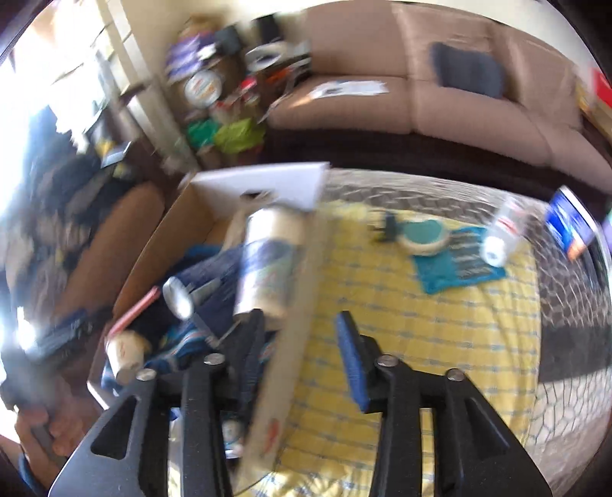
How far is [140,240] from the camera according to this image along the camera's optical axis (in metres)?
0.65

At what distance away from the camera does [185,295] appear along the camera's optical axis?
0.697 feet

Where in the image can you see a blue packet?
(570, 226)

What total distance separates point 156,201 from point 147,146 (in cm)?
20.2

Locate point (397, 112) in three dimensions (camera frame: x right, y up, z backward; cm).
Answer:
(35.6, 51.5, -69.3)

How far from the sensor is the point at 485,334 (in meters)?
0.22

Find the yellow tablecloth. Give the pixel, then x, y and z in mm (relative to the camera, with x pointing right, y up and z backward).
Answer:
[402, 325], at (125, -89, -261)

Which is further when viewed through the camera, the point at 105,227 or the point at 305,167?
the point at 105,227

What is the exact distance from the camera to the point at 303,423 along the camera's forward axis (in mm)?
217

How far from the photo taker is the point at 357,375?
0.08 metres

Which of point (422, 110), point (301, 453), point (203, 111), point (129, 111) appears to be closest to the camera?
point (301, 453)

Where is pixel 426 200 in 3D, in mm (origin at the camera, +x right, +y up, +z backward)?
(228, 96, -374)

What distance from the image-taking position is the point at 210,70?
1.01 m

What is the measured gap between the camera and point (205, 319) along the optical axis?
0.698 ft

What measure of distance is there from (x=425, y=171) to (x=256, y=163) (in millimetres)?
864

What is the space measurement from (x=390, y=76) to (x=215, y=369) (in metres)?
1.40

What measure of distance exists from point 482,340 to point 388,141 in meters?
0.81

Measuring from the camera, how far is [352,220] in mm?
378

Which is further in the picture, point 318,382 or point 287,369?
point 318,382

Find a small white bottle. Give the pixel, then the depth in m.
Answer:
(501,237), 0.244 m
